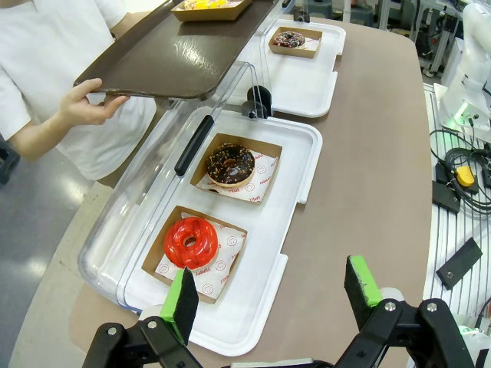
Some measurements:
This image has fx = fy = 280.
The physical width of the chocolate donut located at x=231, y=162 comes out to 0.092 meters.
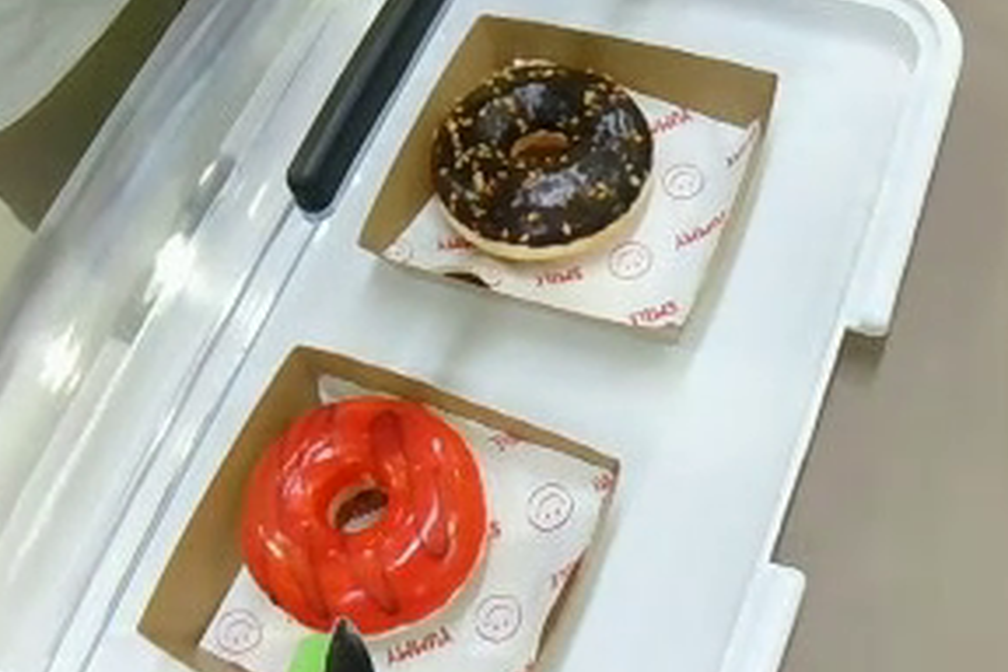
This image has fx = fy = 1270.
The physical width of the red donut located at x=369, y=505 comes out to 0.091 meters.
